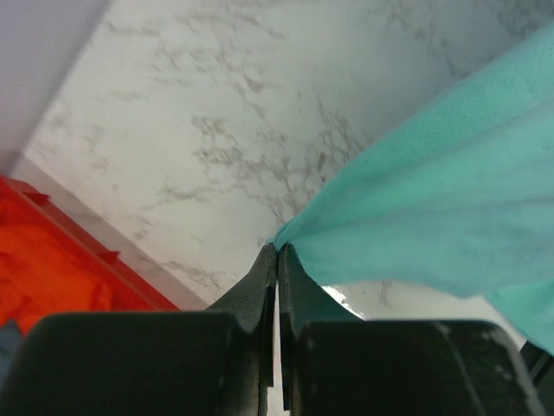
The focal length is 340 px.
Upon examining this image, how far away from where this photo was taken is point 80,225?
19.43 inches

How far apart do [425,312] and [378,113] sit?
0.24m

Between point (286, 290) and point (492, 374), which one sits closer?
point (492, 374)

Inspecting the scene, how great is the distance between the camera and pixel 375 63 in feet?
1.38

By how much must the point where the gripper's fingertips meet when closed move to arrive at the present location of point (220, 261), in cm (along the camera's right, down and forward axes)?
(-7.9, 5.0, 29.6)

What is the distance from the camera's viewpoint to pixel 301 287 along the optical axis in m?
0.10

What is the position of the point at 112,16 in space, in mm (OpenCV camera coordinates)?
(-257, -291, 508)

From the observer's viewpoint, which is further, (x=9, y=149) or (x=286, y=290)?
(x=9, y=149)

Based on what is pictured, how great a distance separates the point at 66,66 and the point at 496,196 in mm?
591

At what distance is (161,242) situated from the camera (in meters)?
0.47

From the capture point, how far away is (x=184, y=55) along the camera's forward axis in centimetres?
47.7

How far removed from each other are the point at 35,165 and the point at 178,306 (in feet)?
1.05

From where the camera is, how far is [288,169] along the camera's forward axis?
434 millimetres

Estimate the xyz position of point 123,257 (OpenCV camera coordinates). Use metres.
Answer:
(-0.223, 0.068, 0.475)

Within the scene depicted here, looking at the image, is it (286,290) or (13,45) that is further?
(13,45)

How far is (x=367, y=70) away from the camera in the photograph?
42.1 centimetres

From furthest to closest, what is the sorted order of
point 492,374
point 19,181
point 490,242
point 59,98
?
point 59,98 → point 19,181 → point 490,242 → point 492,374

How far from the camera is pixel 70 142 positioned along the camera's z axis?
0.51m

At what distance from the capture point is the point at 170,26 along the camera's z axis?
0.48 m

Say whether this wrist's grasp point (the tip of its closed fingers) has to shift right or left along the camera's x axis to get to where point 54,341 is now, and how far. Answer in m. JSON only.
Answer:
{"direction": "left", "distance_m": 0.020}

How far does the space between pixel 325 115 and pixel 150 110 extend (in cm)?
25.1

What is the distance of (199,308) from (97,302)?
0.14 meters

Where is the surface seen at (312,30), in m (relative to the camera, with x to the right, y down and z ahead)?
(0.040, -0.232, 0.439)

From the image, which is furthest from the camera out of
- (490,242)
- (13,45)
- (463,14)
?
(13,45)

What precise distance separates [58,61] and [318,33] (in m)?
0.38

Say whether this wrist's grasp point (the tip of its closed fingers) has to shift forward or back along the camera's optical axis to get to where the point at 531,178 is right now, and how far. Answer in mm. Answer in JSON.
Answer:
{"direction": "forward", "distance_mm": 119}

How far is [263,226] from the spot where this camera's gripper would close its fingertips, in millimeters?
287
